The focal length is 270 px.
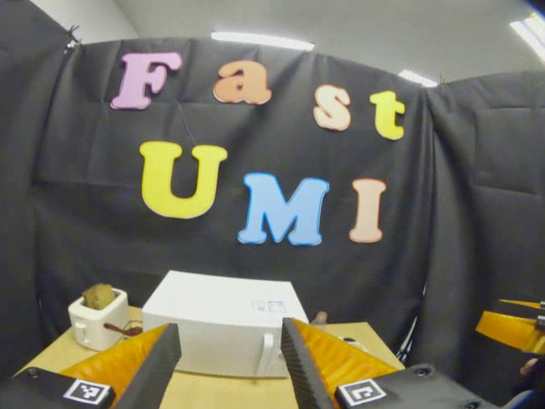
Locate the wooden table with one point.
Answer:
[197,406]

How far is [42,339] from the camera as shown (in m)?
0.692

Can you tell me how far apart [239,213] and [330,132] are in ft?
1.968

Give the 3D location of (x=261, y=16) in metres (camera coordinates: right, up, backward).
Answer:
(-0.010, 2.338, -2.165)

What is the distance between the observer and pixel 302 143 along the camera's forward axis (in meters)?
1.137

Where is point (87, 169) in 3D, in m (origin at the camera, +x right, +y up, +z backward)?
(-0.767, 0.172, -0.887)

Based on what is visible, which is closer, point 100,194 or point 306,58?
point 100,194

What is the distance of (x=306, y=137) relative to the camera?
3.742 feet

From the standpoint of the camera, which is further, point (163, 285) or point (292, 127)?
point (292, 127)

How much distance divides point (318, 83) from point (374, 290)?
1.218 metres

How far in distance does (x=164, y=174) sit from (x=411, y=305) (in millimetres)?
1453

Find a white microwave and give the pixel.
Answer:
(224, 334)

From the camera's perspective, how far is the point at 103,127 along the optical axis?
2.997 ft

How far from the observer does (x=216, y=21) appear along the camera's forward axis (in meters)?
2.276

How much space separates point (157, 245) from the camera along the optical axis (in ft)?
3.290

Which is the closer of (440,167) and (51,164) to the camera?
(51,164)

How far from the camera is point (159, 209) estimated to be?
1001 millimetres

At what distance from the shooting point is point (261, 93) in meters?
1.108

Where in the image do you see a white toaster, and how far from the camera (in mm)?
[98, 320], 575 mm

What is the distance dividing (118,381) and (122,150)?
1.100 m
